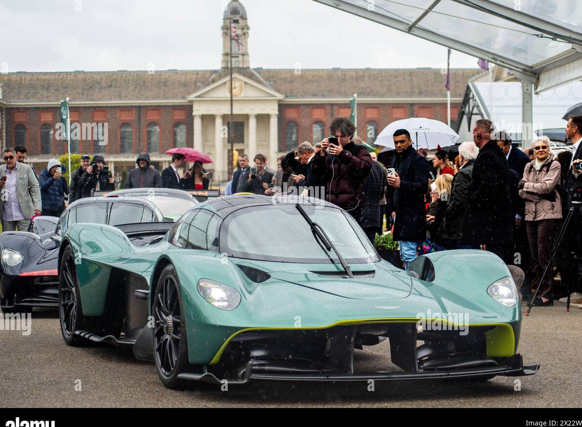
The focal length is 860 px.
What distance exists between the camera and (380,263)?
6165 mm

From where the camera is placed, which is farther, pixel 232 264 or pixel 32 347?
pixel 32 347

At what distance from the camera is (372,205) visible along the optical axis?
9907mm

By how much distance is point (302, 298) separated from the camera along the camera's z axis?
509 centimetres

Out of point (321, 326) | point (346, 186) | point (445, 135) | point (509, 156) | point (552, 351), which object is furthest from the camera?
point (445, 135)

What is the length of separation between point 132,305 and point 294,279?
67.7 inches

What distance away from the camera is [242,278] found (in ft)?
17.6

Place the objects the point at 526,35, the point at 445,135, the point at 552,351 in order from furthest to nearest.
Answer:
1. the point at 445,135
2. the point at 526,35
3. the point at 552,351

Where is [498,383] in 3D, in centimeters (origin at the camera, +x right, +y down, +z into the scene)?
(139, 114, 574)

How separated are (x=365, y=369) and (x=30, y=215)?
962 centimetres

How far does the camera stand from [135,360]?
263 inches

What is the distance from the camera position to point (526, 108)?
15554 millimetres

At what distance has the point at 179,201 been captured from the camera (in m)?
12.3

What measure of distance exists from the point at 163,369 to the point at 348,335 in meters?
1.31

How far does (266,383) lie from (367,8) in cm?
1055

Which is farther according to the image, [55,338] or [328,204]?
[55,338]

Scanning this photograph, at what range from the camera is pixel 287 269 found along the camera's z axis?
5.62m

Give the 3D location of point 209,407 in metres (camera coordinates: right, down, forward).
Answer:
(-0.46, 1.10, 4.87)

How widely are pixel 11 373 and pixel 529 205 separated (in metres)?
6.93

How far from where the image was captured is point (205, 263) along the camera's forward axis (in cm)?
536

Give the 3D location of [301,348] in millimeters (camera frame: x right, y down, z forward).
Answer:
(62, 795, 5042)

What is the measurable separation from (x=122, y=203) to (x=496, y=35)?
7.19 metres
